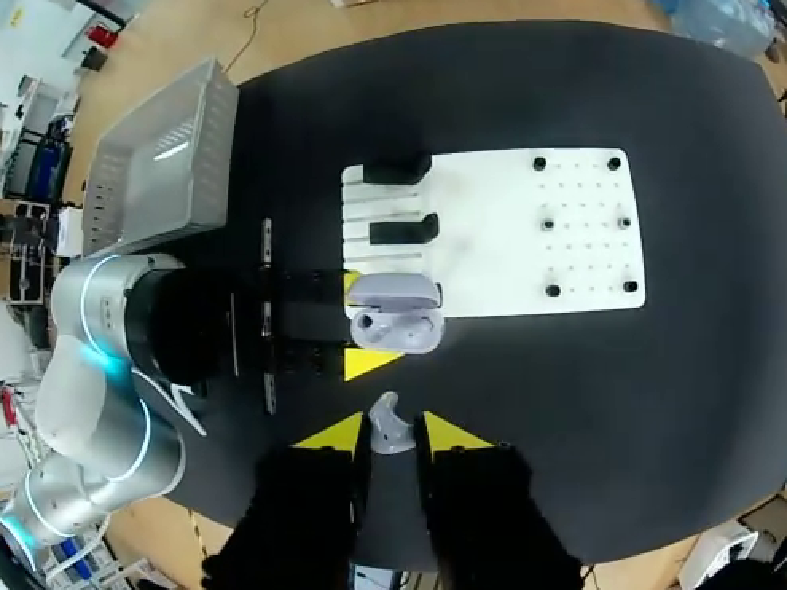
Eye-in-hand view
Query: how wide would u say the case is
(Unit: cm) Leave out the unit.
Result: 4.9
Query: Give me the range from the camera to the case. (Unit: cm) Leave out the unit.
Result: 17.8
